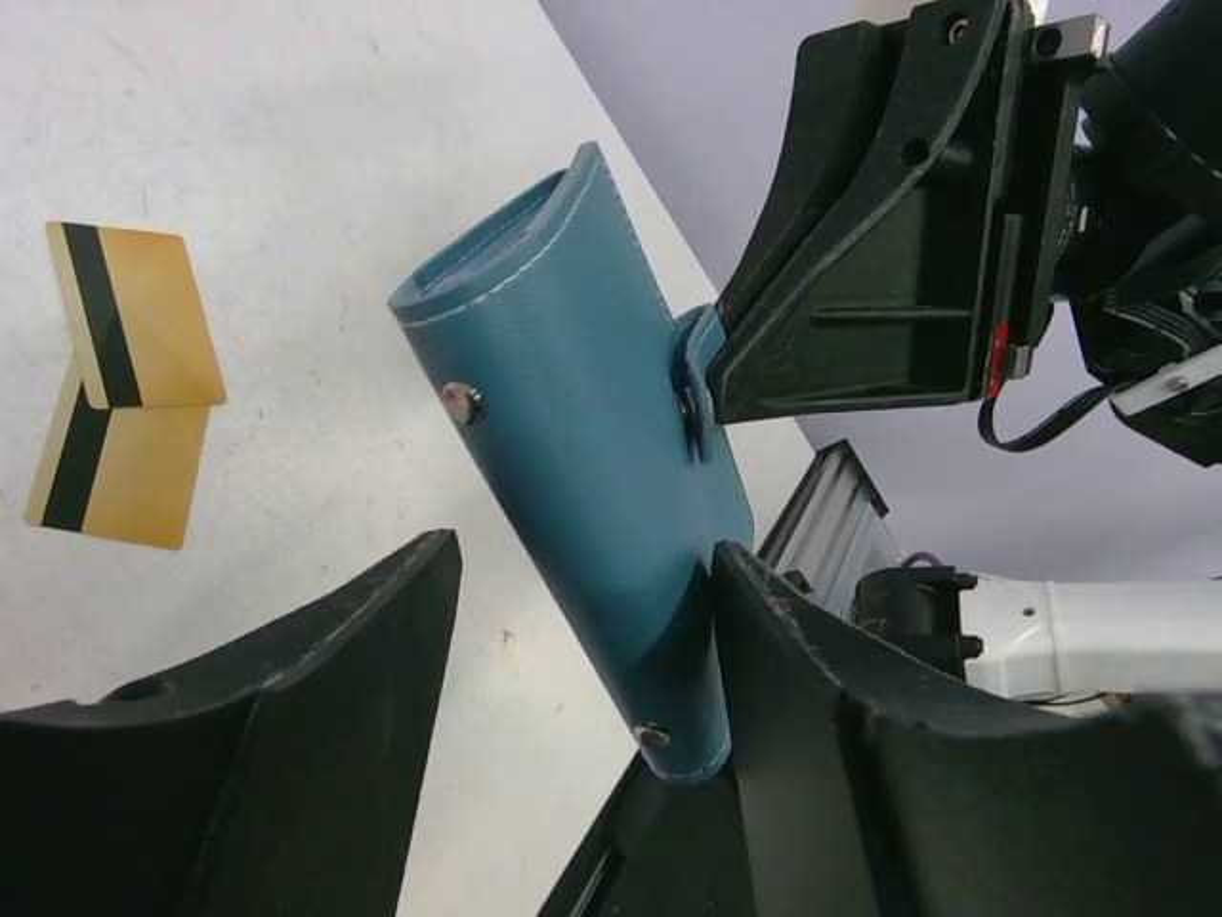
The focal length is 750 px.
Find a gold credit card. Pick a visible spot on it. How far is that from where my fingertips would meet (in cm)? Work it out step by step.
Where the fingertips would meet: at (581, 553), depth ≈ 14.9 cm
Gold credit card: at (138, 319), depth ≈ 32.0 cm
Forward = object depth - fingertip depth = 32.0 - 14.9 = 17.1 cm
Right of the fingertips ≈ -19.7 cm
Down from the fingertips ≈ -8.0 cm
Straight-line distance = √(forward² + right² + down²) = √(17.1² + (-19.7)² + (-8.0)²) = 27.3 cm
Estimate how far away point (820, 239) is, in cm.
18.2
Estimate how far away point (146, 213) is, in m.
0.338
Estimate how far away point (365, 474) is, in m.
0.374
